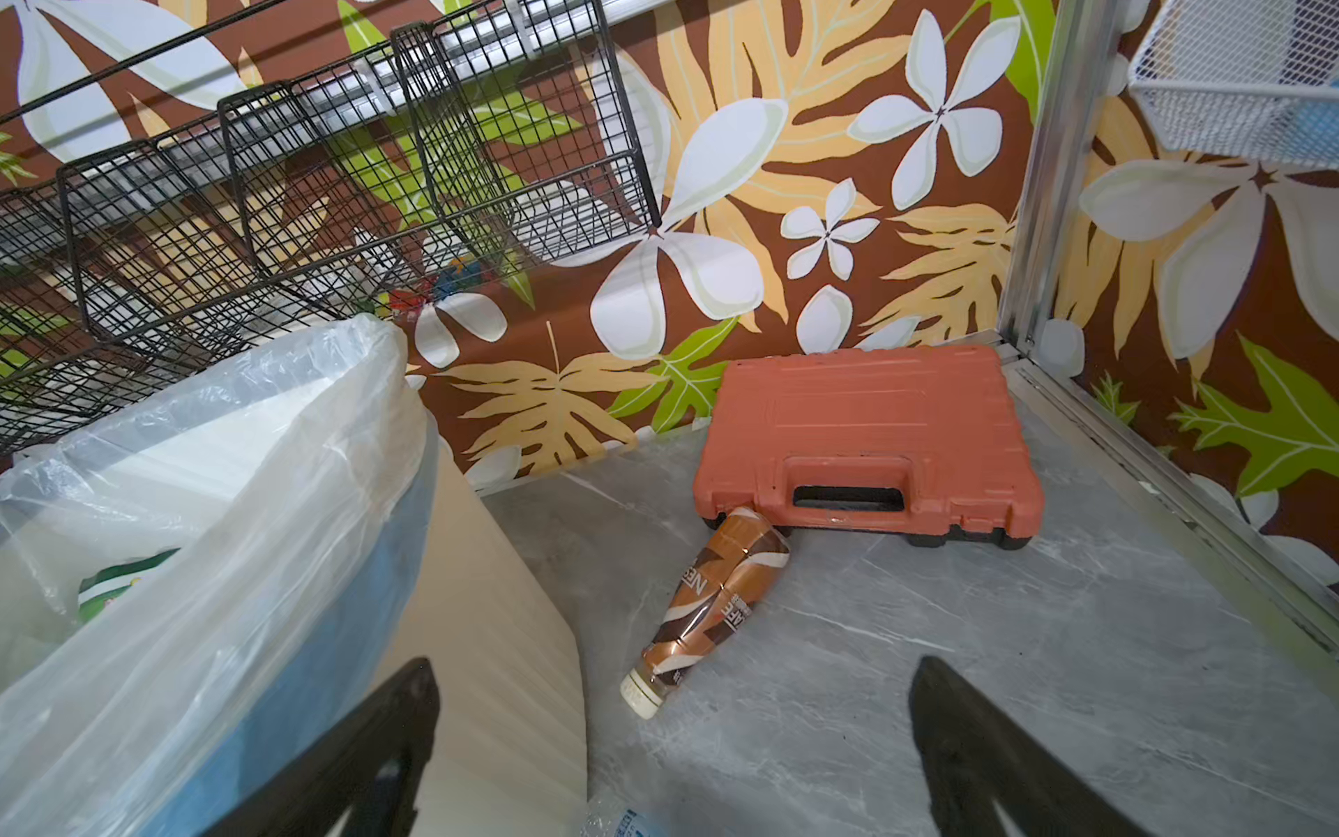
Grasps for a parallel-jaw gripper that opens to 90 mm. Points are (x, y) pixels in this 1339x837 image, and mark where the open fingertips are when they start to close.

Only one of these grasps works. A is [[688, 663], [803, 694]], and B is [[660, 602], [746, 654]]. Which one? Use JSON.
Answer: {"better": "B", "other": "finger_hits_object"}

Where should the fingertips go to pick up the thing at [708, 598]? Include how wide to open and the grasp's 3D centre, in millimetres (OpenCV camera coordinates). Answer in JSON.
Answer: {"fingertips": [[673, 584], [761, 633]], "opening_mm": 83, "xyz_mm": [36, 142, 373]}

